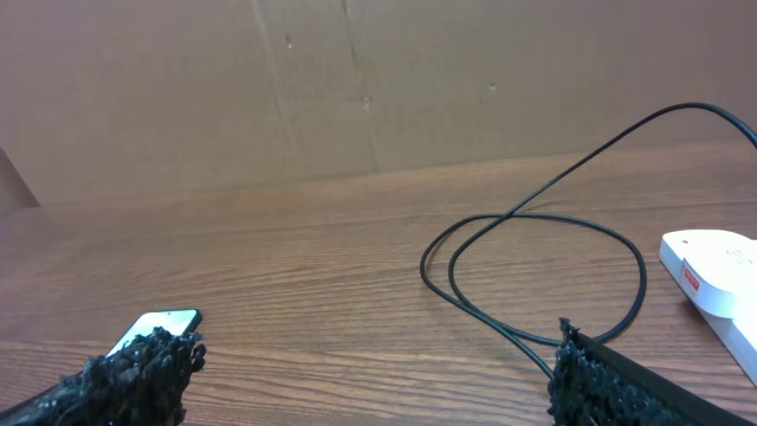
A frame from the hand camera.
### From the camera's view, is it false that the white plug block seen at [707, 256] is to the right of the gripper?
No.

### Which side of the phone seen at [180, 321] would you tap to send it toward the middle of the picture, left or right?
Left.

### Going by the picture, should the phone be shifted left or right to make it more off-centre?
Left.

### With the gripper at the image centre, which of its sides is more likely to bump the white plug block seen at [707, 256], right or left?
Right.

